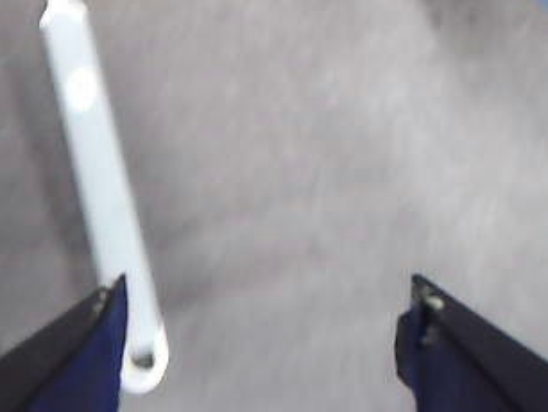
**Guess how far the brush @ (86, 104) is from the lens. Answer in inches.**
13.2

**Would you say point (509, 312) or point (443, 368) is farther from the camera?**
point (509, 312)

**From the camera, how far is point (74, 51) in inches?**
13.4

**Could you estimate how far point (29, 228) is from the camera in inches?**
12.9

